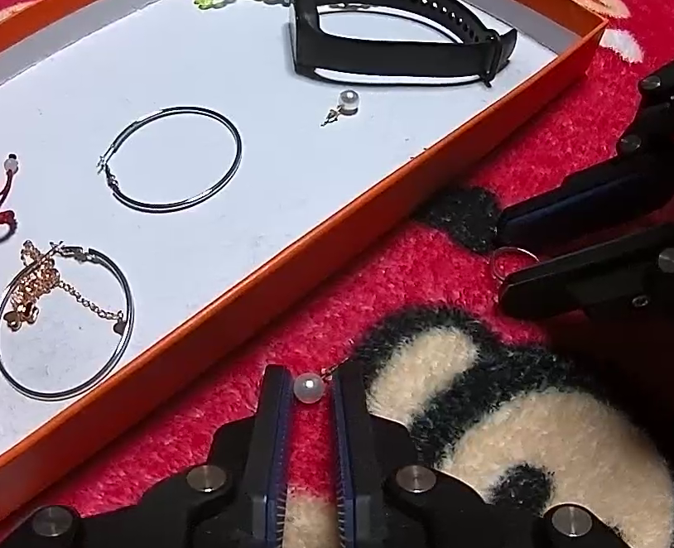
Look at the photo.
[request] What's the distance to the point at <112, 383> from the camera position? Tell me briefly.
[reply] About 9.9 centimeters.
[request] between the point at <123, 80> and the point at <638, 337> which is further from camera
Answer in a sentence.
[reply] The point at <123, 80> is further away.
[request] Can you measure the point at <245, 440> to the point at <257, 274>? Tell me briefly.
[reply] Best guess: 3.7 centimeters.
[request] How far from the camera would you say the point at <624, 279> is? Tell me briefly.
[reply] Depth: 11.1 centimeters.
[request] Say which is more distant from the camera: the point at <238, 522> or the point at <257, 274>. Answer in a sentence.
[reply] The point at <257, 274> is more distant.
